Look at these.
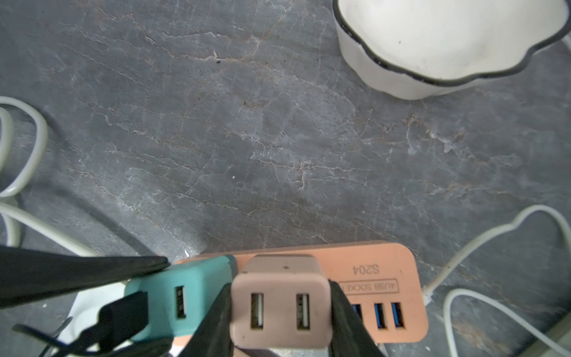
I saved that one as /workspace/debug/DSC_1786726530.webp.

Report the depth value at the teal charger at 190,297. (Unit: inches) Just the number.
3.4
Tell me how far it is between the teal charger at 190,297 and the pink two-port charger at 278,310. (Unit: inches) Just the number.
1.5
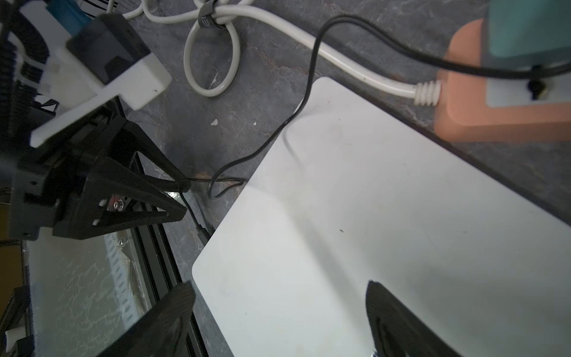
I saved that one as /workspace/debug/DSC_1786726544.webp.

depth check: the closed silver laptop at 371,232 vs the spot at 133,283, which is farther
spot at 133,283
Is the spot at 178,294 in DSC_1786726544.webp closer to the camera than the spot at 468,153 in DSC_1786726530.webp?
yes
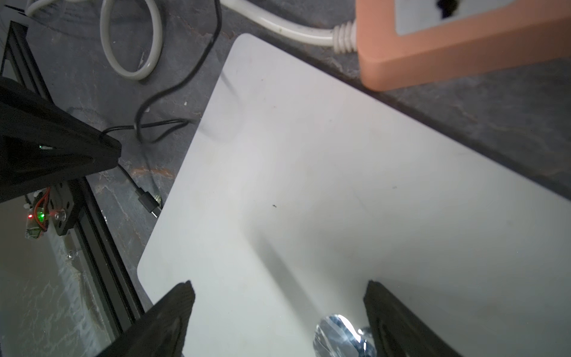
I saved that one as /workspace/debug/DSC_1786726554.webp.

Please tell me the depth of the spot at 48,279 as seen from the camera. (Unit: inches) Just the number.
11.4
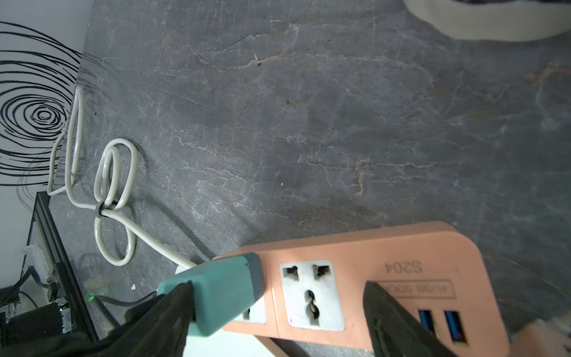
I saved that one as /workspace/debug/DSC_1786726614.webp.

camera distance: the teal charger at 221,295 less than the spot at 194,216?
yes
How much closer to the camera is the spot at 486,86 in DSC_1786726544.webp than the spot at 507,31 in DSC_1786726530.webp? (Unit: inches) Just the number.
1.7
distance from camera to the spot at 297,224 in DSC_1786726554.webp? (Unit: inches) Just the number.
4.5
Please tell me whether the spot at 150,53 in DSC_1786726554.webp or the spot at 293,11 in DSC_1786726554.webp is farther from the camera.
spot at 150,53 in DSC_1786726554.webp
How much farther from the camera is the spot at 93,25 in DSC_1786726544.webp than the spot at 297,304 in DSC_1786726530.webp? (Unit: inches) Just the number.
1.1
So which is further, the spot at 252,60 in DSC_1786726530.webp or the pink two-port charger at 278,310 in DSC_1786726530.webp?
spot at 252,60 in DSC_1786726530.webp
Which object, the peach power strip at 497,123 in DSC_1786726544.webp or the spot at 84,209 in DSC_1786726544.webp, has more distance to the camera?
spot at 84,209 in DSC_1786726544.webp
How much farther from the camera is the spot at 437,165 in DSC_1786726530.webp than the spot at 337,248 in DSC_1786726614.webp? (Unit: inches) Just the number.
1.8
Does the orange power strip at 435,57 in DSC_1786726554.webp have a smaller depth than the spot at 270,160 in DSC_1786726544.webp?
yes
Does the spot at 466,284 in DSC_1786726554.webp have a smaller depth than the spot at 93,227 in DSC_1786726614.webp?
yes
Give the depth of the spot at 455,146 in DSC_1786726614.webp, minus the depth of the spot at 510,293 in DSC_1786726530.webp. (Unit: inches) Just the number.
-1.2
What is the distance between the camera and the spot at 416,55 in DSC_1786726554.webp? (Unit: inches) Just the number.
3.1
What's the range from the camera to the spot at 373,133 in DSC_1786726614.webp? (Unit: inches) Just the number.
5.1
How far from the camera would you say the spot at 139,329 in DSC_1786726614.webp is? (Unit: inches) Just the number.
2.5
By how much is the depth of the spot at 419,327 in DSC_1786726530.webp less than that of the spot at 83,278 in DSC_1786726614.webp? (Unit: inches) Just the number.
9.1
